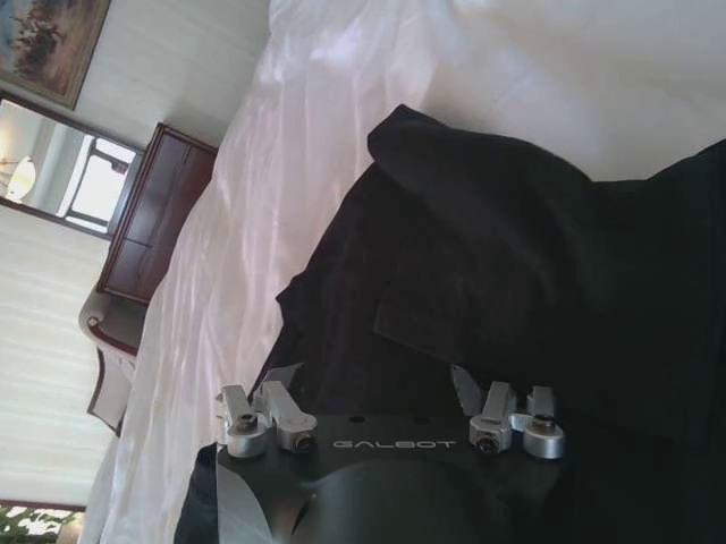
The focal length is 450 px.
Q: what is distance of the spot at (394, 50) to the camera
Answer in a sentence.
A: The spot at (394, 50) sits 0.397 meters from the camera.
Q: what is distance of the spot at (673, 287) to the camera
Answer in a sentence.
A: The spot at (673, 287) sits 0.135 meters from the camera.
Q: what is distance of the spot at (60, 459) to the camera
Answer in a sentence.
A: The spot at (60, 459) sits 3.571 meters from the camera.
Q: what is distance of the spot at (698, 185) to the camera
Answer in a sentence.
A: The spot at (698, 185) sits 0.134 meters from the camera.
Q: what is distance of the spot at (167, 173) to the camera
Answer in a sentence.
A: The spot at (167, 173) sits 2.765 meters from the camera.
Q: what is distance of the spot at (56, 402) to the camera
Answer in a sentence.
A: The spot at (56, 402) sits 3.421 meters from the camera.
